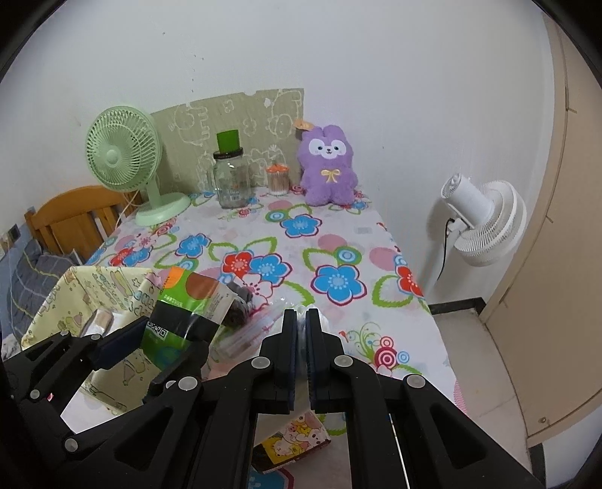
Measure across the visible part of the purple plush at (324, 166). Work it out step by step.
Real size ≈ 11.7 cm
Edges: (302, 169), (351, 163)
Size in the image = √((351 − 302)² + (169 − 163)²) = 49 px
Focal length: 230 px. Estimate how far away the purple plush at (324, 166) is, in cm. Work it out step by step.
Depth = focal length × real size ÷ size in the image = 230 × 11.7 ÷ 49 = 54.9 cm
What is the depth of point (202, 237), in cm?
44.4
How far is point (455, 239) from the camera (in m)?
0.595
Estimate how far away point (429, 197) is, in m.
0.677
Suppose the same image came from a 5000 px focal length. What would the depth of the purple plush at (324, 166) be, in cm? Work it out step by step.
Depth = focal length × real size ÷ size in the image = 5000 × 11.7 ÷ 49 = 1193.9 cm
